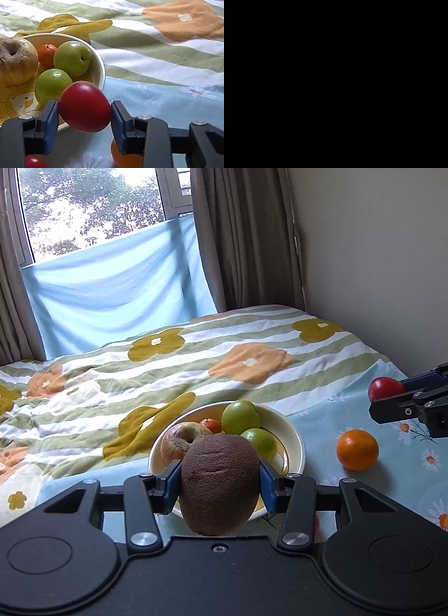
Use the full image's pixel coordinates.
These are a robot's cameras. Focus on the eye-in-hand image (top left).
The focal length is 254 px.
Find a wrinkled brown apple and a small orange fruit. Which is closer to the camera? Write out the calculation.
Wrinkled brown apple: pixel (14, 60), depth: about 34.3 cm
Small orange fruit: pixel (47, 55), depth: about 39.1 cm
Compare the depths: 34.3 < 39.1
Closer: wrinkled brown apple
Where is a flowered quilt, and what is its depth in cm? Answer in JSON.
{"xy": [148, 1], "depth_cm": 89.3}
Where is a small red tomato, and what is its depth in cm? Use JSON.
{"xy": [35, 166], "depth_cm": 25.7}
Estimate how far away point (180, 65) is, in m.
0.63
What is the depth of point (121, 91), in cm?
36.3
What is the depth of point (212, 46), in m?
0.67
